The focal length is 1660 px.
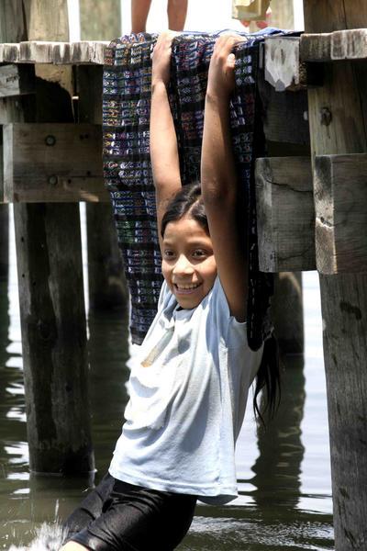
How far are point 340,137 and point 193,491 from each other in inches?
43.6

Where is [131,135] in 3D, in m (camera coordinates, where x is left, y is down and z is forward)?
(0.19, -0.52, 6.21)

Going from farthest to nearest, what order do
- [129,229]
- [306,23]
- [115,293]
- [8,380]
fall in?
[115,293] → [8,380] → [129,229] → [306,23]

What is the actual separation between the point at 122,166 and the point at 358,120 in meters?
1.84

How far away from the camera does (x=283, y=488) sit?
7.88 metres

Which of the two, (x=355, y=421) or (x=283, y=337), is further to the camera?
(x=283, y=337)

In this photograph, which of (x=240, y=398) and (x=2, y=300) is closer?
(x=240, y=398)

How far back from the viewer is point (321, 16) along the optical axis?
15.2ft

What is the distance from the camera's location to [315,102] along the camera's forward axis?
467 centimetres

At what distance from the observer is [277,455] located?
8764 millimetres

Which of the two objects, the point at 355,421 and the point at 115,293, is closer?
the point at 355,421

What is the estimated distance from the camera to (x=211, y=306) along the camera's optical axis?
497 cm

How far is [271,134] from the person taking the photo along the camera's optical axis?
198 inches

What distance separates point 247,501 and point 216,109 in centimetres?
294

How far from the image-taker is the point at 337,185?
448 cm

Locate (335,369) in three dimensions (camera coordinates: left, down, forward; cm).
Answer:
(-45, 28, 486)

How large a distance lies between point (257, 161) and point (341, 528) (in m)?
1.13

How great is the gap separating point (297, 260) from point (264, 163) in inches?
11.4

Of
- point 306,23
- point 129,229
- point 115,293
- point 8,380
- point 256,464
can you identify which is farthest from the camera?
point 115,293

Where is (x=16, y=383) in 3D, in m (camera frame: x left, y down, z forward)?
(1.15, 0.74, 11.37)

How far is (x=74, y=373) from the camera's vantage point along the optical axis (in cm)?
795

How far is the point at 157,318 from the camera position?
17.1 feet

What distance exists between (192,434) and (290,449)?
13.5 feet
